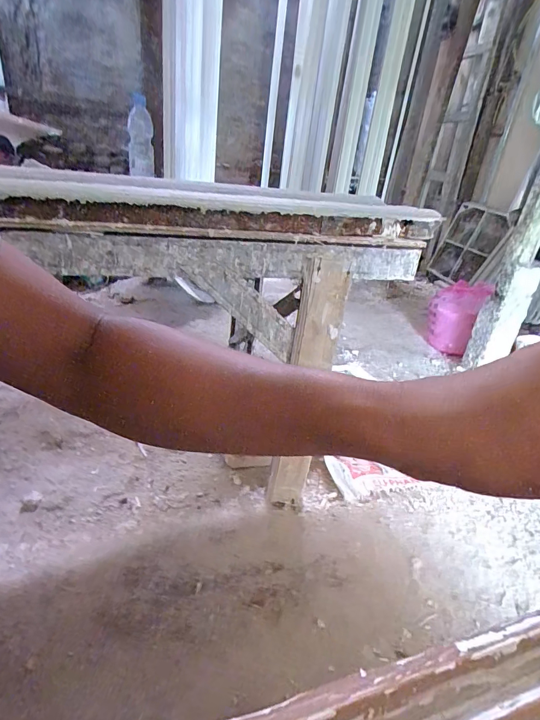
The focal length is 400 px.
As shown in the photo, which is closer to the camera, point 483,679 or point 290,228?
point 483,679

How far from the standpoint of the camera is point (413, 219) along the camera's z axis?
0.945 metres

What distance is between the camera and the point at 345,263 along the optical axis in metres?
0.880

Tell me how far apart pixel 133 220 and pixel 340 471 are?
1004mm

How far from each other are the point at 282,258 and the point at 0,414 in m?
1.232

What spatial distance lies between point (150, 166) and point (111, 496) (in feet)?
3.179

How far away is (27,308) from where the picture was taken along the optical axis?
10.07 inches

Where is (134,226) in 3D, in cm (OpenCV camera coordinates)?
(-25.0, -24.6, 73.7)

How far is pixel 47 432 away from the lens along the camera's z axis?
4.656ft

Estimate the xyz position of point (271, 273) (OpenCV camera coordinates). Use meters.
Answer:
(0.004, -0.191, 0.881)

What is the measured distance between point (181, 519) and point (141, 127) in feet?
3.683

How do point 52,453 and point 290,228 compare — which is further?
point 52,453

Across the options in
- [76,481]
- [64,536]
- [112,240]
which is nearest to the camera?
[112,240]

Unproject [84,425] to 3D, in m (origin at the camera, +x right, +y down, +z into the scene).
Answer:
(-0.668, 0.235, 1.438)

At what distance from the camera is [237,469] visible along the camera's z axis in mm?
1338

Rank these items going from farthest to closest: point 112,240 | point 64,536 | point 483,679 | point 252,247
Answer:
point 64,536
point 252,247
point 112,240
point 483,679

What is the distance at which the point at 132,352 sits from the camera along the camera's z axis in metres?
0.272

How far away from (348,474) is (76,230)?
3.525 feet

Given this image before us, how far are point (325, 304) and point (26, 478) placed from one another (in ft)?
3.431

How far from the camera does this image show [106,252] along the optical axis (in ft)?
2.440

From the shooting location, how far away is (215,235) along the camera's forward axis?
2.616 feet

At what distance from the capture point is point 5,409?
1461mm

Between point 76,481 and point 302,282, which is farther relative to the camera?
point 76,481
